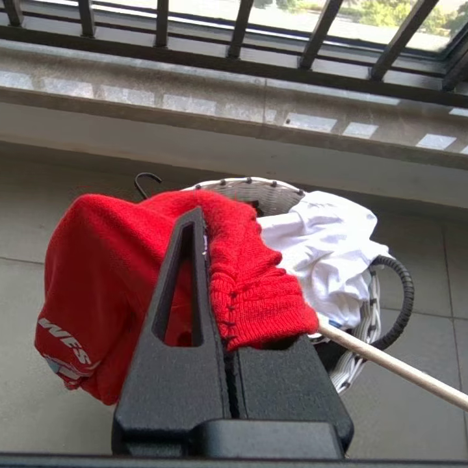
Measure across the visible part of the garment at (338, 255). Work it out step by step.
True size ≈ 15.8 cm
Opposite edges: (298, 203), (368, 294)
Apparent size = √((368 − 298)² + (294 − 203)²) = 115 px
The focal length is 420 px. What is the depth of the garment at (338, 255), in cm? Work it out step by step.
Distance from the camera = focal length × true size ÷ apparent size = 420 × 15.8 ÷ 115 = 57.7 cm
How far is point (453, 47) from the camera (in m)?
0.760
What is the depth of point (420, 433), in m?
0.846
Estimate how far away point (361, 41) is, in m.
0.766
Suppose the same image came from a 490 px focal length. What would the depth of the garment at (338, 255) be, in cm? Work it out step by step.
Distance from the camera = focal length × true size ÷ apparent size = 490 × 15.8 ÷ 115 = 67.3 cm
